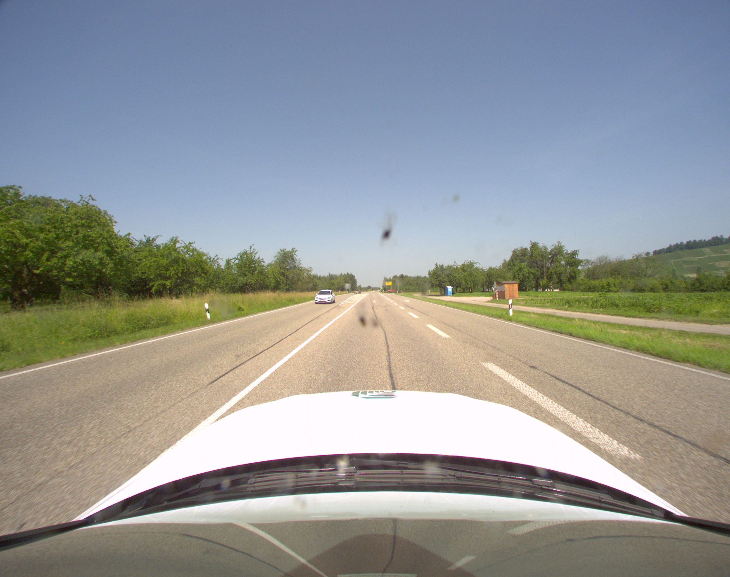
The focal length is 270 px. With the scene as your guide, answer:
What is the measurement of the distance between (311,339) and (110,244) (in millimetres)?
14945

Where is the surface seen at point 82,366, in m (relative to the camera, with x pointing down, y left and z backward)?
(1.64, 5.99, -5.69)

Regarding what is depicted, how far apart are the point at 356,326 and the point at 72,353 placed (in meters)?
7.96

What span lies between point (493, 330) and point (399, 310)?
10167 mm

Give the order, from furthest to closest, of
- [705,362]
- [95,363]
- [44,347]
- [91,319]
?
[91,319] → [44,347] → [95,363] → [705,362]

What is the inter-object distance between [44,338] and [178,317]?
535cm

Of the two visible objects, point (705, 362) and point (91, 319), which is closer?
point (705, 362)

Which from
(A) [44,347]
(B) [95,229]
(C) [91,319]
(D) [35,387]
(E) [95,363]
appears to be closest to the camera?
(D) [35,387]

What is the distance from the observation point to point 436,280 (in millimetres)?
64483

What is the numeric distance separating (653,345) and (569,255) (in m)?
83.9

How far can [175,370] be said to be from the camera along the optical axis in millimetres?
5335

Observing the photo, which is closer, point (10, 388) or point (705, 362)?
point (10, 388)

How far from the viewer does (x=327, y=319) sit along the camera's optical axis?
46.2 feet

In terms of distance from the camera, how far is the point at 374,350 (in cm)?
652

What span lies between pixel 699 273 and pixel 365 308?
6167cm

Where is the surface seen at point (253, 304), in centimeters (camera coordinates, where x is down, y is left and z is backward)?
(151, 1026, -2408)

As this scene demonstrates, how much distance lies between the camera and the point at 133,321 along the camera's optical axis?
11078 mm

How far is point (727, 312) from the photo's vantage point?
12633 mm

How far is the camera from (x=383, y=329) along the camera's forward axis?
10185 mm

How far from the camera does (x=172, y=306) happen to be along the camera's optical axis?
574 inches

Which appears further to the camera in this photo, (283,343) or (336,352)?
(283,343)

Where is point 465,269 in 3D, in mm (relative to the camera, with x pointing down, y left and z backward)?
(-4281, -23443, -67113)

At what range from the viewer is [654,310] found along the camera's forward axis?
52.3 feet
